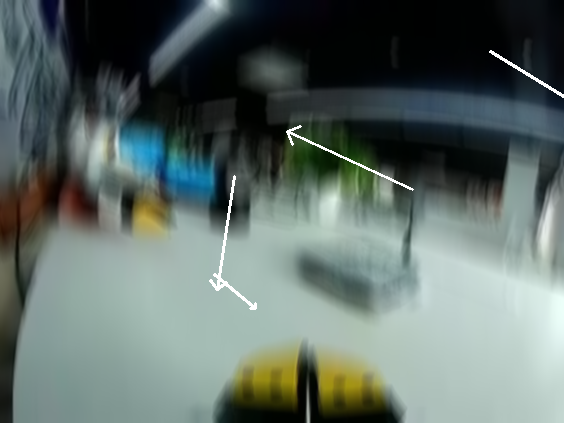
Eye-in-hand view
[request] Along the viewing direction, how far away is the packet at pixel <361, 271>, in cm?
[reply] About 32.3 cm
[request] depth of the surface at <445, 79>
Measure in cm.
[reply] About 278.0 cm
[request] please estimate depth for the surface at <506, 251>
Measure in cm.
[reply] About 80.0 cm
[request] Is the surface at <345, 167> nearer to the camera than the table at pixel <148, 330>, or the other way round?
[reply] The table at pixel <148, 330>
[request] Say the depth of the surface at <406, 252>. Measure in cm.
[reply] About 52.4 cm
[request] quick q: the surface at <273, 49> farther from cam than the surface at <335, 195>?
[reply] Yep
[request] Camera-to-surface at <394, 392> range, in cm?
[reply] About 12.9 cm
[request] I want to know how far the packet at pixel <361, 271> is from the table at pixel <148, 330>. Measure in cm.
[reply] About 25.4 cm
